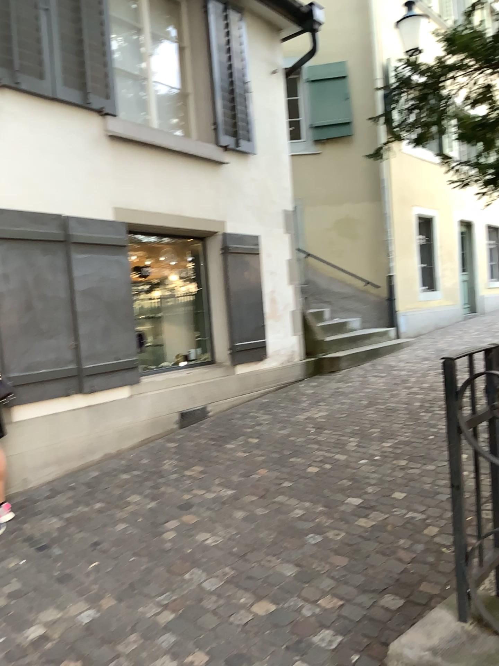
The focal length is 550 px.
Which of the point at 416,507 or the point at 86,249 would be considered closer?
the point at 416,507

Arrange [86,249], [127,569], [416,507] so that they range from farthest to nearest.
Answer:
[86,249], [416,507], [127,569]

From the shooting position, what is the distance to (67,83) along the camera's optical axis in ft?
14.8

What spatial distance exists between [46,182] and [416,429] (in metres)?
3.59

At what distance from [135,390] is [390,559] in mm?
2896

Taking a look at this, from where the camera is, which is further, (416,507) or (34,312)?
(34,312)

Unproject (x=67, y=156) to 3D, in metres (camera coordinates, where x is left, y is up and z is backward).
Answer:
(1.49, 1.43, -4.52)

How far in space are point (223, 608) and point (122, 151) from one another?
390 cm

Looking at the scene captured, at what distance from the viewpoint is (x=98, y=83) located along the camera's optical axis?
4734 millimetres

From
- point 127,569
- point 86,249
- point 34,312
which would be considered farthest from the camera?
point 86,249

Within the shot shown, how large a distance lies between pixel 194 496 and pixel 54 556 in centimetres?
96

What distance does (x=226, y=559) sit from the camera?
2859 millimetres

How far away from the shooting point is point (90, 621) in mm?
2428

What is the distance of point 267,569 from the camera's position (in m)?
2.73

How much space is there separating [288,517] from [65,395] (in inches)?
83.9

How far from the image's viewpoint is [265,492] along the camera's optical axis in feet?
12.0

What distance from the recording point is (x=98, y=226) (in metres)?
4.68

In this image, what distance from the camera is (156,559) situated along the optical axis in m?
2.91

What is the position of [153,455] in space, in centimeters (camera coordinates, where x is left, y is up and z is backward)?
(81, -103, -459)

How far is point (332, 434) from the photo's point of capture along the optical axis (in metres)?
4.68

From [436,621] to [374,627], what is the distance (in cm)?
62

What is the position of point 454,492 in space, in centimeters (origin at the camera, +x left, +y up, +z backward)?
(-60, -47, -164)
